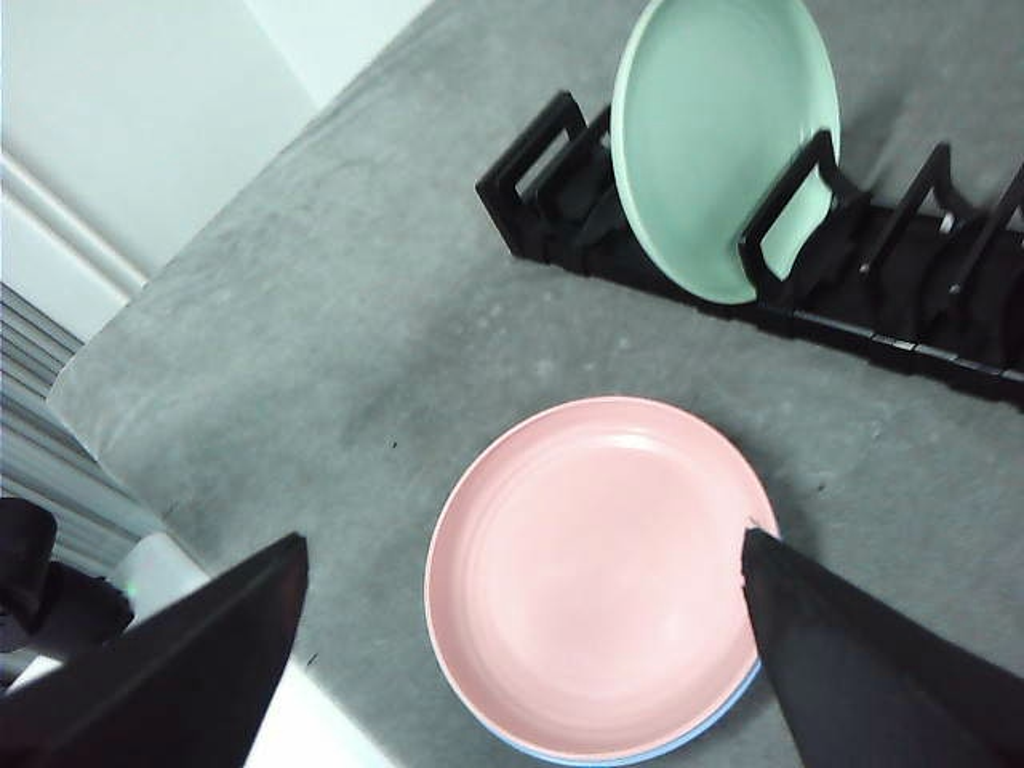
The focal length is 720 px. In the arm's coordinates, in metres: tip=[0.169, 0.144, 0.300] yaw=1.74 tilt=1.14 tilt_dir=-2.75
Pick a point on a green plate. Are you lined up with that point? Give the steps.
Green plate: at (724, 144)
Spot straight below the gripper: below the image
Error right in the image ≈ 0.055 m
Error up in the image ≈ 0.360 m
Image right, in the arm's axes = (cos(yaw), sin(yaw)) = (cos(1.74), sin(1.74)) = (-0.168, 0.986)
Image up, in the arm's axes = (-sin(yaw), cos(yaw)) = (-0.986, -0.168)
Move = error right × image right + error up × image up = 0.055 × (-0.168, 0.986) + 0.360 × (-0.986, -0.168) = (-0.364, -0.006) m
Goal = tip + move = (0.169, 0.144) + (-0.364, -0.006) = (-0.195, 0.138) m
Distance to move = √((-0.364)² + (-0.006)²) = 0.364 m
Lined up (within 0.02 m)? 0.364 ≥ 0.02, so no
